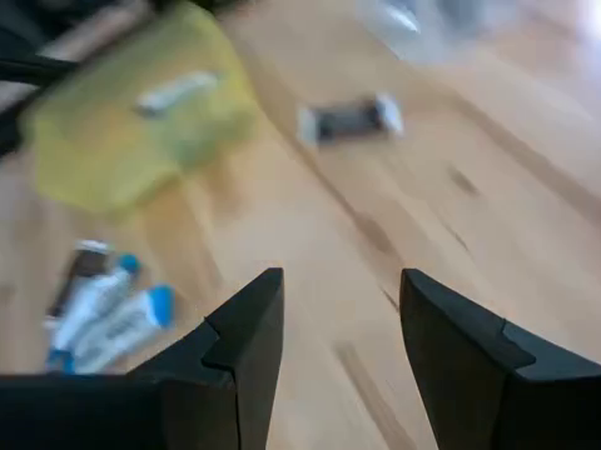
Estimate how far from the lens the spot at (308,220) is. Measure in millimetres. Number only.
291
Estimate how far from the lens the spot at (336,316) is. Measure in millimetres. Number only.
248
Estimate how far from the lens the spot at (523,223) is. Measure in millimetres. Number only.
235
Estimate how far from the lens the spot at (353,165) is. Measure in millimetres. Number only.
301
Estimate how far from the lens the spot at (208,191) is. Measure in millimetres. Number only.
342
Estimate how far from the lens the spot at (525,118) is. Measure in millimetres. Number only.
270
Estimate the camera's range to the spot at (386,76). Measure in millimetres. Number only.
336
